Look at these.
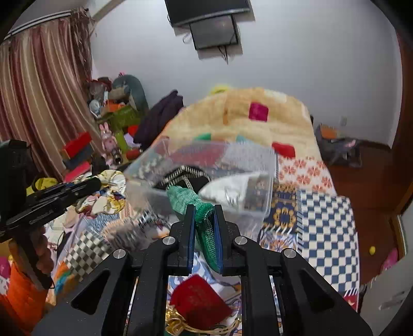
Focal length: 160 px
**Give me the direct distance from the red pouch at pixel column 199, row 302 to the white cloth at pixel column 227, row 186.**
6.7 inches.

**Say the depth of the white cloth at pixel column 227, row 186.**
9.6 inches.

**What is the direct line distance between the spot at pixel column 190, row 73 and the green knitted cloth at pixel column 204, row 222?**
64.0 inches.

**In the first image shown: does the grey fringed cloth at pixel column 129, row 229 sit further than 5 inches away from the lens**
Yes.

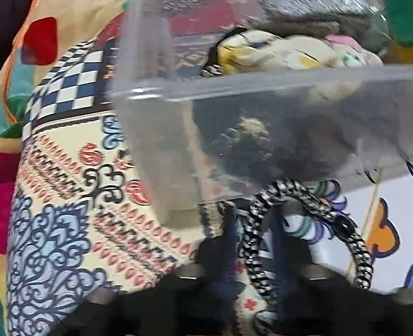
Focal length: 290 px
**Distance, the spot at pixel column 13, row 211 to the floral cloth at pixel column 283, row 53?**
6.5 inches.

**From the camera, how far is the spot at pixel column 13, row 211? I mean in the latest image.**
5.7 inches.

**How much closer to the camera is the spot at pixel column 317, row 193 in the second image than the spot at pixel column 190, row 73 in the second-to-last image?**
48.7 inches.

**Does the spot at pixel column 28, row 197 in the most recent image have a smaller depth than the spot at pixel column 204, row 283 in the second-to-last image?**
Yes.

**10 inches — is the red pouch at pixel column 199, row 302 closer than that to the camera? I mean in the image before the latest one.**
Yes.

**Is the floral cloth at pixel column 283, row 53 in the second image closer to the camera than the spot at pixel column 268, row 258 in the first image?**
No.

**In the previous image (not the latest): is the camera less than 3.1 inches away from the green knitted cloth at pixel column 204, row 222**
No.

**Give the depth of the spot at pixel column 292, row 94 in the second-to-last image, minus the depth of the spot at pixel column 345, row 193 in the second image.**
41.2 inches.

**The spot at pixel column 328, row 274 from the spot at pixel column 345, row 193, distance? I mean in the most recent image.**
2.9 inches.

